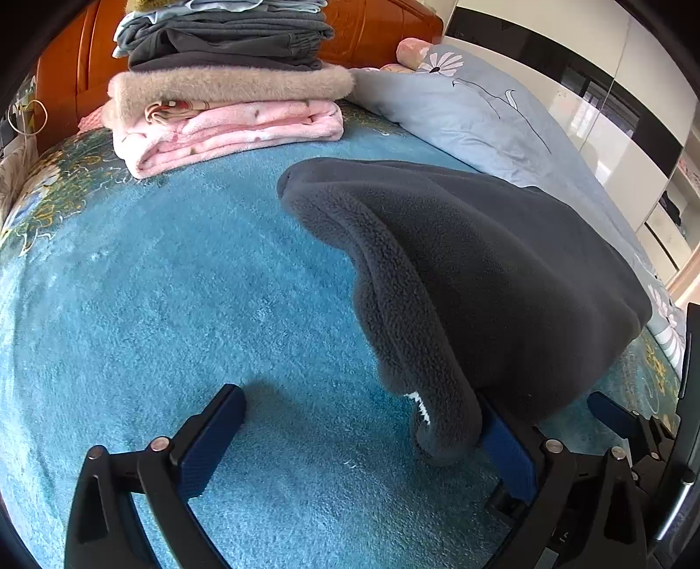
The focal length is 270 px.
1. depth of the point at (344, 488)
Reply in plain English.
The point at (344, 488) lies at roughly 8.5 cm from the camera.
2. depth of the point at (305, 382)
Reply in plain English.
The point at (305, 382) lies at roughly 10.7 cm from the camera.
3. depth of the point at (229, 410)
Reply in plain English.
The point at (229, 410) lies at roughly 8.1 cm from the camera.
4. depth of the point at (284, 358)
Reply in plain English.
The point at (284, 358) lies at roughly 11.1 cm from the camera.
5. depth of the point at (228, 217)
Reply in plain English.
The point at (228, 217) lies at roughly 15.3 cm from the camera.
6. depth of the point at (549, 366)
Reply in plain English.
The point at (549, 366) lies at roughly 9.2 cm from the camera.
